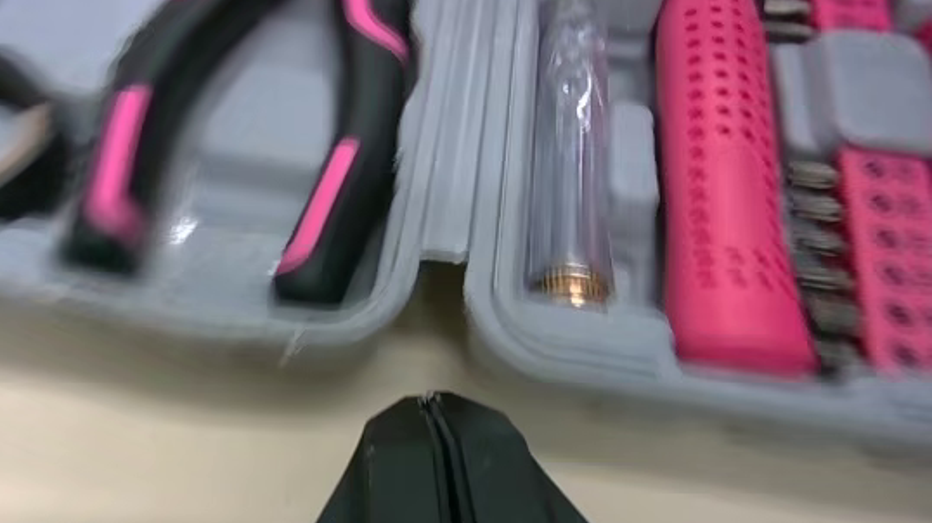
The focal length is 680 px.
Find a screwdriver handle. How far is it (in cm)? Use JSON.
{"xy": [733, 307], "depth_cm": 10.8}
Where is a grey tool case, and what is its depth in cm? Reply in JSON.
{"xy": [56, 0], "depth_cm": 13.8}
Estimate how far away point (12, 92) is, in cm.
12.4
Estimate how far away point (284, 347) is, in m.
0.104
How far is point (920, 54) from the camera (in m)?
0.131
